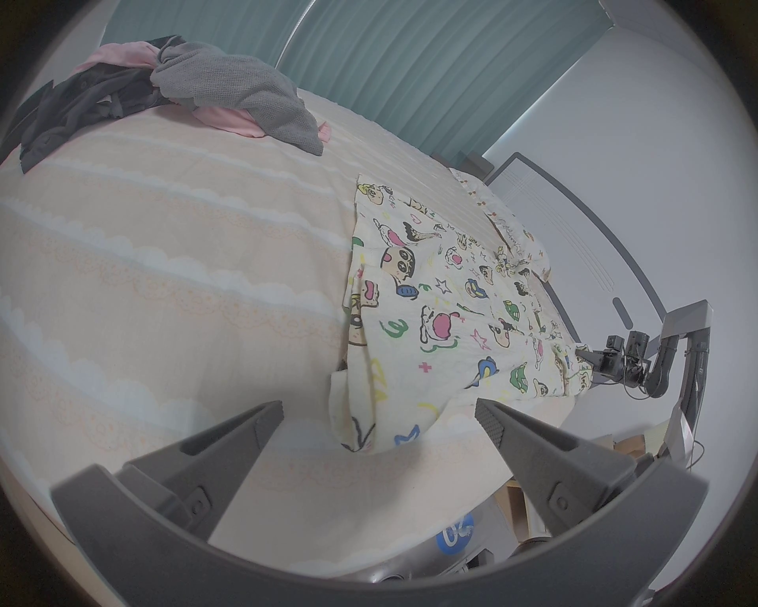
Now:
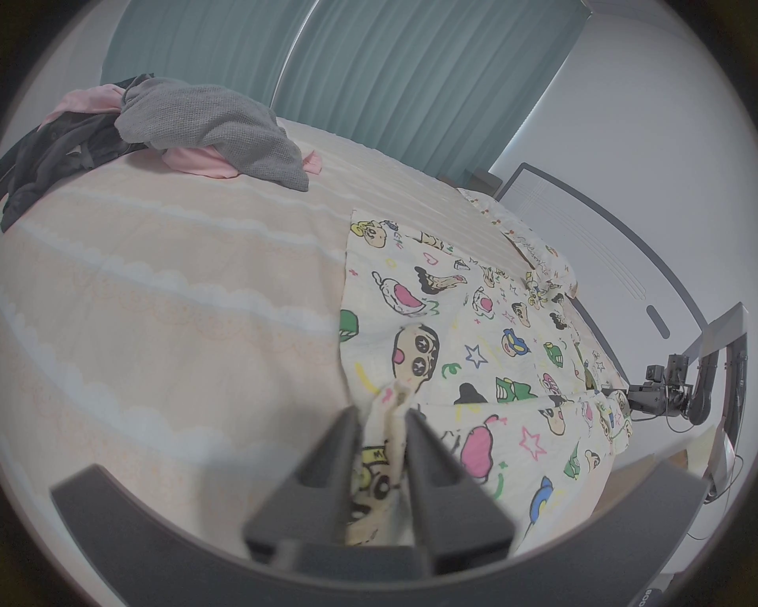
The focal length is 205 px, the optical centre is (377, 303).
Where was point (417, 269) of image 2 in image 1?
[405, 224]
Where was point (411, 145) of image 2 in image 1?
[408, 123]
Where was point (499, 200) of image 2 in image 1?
[488, 184]
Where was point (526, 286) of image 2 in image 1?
[496, 257]
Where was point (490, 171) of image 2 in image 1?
[484, 156]
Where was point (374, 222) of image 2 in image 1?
[374, 185]
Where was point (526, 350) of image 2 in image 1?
[485, 296]
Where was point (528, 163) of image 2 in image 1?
[520, 153]
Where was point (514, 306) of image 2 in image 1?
[481, 267]
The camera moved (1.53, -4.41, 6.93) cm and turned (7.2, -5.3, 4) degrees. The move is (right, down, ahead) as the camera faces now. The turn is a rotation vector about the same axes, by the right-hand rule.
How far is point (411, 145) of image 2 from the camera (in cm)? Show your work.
In image 1: (408, 123)
Lens distortion: too large to triangulate
Depth by eye ≈ 120.7 cm
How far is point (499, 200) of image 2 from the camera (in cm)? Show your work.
In image 1: (488, 184)
Lens distortion: too large to triangulate
Depth by eye ≈ 122.4 cm
